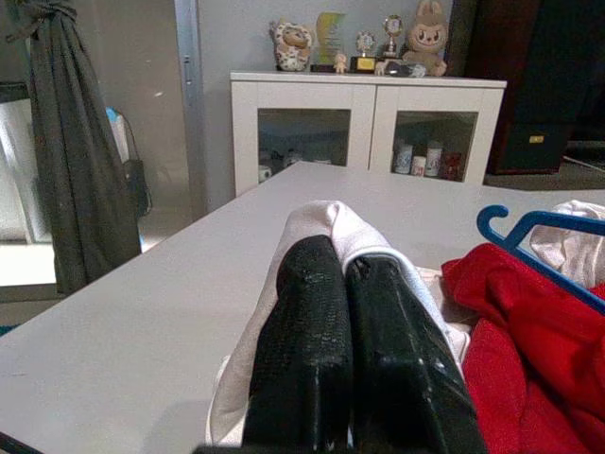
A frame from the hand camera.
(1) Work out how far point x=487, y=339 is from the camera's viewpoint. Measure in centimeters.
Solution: 26.4 cm
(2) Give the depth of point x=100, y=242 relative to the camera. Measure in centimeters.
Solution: 127.1 cm
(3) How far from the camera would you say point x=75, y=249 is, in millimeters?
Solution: 1251 mm
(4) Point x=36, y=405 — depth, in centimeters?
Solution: 25.0 cm
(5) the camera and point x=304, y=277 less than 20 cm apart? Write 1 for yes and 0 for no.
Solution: 1
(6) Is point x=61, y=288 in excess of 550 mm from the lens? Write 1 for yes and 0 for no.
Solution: 1
